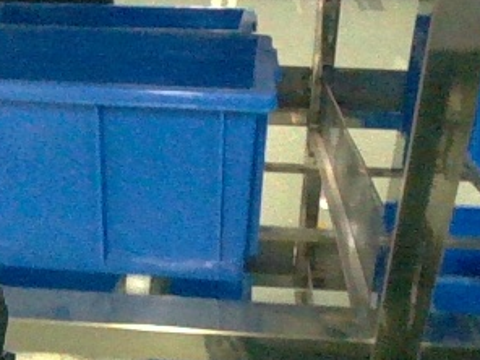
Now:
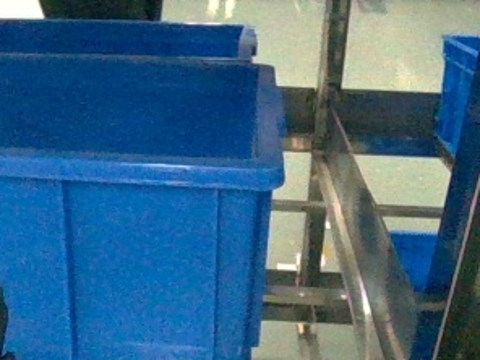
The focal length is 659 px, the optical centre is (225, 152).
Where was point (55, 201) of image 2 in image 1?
[93, 124]
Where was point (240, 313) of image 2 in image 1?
[242, 218]
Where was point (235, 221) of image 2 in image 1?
[238, 140]
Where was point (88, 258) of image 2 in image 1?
[118, 173]
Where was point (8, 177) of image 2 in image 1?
[55, 104]
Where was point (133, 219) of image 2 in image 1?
[155, 139]
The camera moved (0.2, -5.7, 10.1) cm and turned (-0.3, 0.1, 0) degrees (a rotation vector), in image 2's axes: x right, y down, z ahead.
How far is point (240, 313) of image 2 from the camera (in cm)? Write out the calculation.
Match in image 1: (242, 218)
Lens distortion: small
Corrected for the turn = (242, 218) rotated by (0.3, -0.1, 0) degrees = (241, 215)
Parallax in y = 215 - 313 = -98 px
Pixels from centre = 215 - 152 = 63 px
Depth = (focal length × move down - pixels from centre × move ahead) / parallax = (659 × (-5.7) - 63 × 10.1) / (-98) = (-3756.3 - 636.3) / (-98) = -4392.6 / (-98) = 44.8 cm
